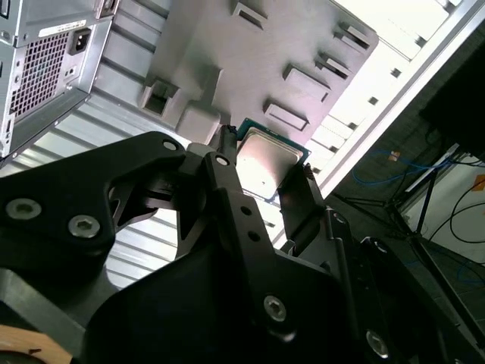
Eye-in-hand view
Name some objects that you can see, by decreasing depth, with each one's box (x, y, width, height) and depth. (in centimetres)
1. blue cable: [352, 150, 101, 36]; 142.4 cm
2. black tripod stand: [332, 169, 151, 168]; 118.0 cm
3. silver metal computer case: [0, 0, 119, 161]; 25.5 cm

